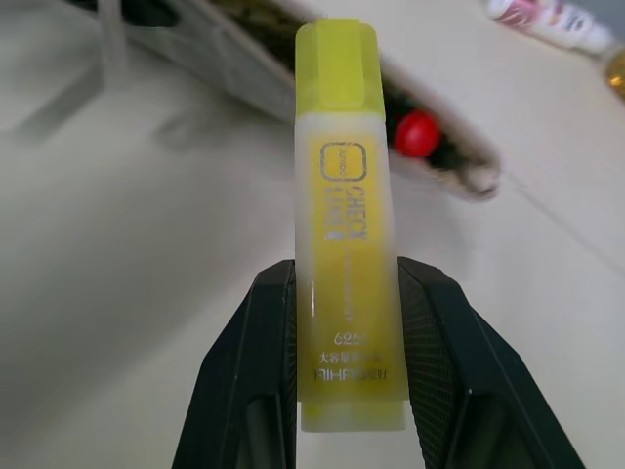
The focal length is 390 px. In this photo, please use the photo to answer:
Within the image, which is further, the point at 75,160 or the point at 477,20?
the point at 477,20

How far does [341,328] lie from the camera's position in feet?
0.267

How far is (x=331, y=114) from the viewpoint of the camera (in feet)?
0.329

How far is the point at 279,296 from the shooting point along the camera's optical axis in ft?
0.243

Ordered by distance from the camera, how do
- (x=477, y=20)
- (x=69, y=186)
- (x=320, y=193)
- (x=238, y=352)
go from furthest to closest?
(x=477, y=20)
(x=69, y=186)
(x=320, y=193)
(x=238, y=352)

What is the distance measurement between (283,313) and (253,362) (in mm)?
11

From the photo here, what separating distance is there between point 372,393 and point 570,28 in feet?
1.816

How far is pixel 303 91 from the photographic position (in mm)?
105

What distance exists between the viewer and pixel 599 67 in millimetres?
467

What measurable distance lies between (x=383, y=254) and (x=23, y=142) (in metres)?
0.194

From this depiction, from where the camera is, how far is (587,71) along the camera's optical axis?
453 millimetres

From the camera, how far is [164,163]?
205 mm

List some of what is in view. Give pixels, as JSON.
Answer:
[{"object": "red marker", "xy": [418, 133]}]

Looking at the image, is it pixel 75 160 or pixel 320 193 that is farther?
pixel 75 160

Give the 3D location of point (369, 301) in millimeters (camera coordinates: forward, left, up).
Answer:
(83, -13, -14)

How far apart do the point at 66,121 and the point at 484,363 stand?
0.220 m

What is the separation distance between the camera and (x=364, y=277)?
8.5 centimetres

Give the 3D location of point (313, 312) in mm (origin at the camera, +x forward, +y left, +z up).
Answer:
(83, -1, -17)
